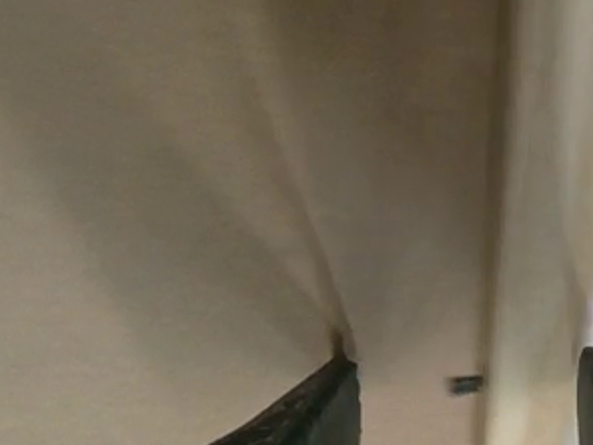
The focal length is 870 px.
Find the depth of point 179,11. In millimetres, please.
104 mm
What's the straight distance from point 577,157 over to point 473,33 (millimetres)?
26 mm
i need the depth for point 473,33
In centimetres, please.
10.9 cm
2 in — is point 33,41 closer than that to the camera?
No
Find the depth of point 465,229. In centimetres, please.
13.2 cm
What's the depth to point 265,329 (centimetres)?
14.5 cm
